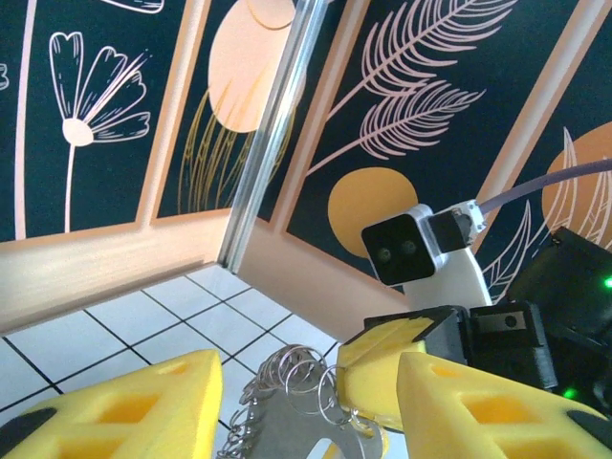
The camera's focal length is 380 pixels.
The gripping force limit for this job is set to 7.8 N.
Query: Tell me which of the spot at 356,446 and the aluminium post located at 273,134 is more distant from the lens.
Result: The aluminium post located at 273,134.
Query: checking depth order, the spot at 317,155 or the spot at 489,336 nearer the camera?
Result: The spot at 489,336.
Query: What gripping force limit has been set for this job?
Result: The gripping force limit is set to 7.8 N.
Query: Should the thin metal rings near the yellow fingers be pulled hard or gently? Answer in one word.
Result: Gently
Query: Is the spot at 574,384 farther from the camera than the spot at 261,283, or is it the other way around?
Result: The spot at 261,283.
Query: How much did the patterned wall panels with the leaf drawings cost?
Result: I can't tell the price of the panels from a photo.
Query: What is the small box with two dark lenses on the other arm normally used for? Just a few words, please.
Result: Capturing images for the robot
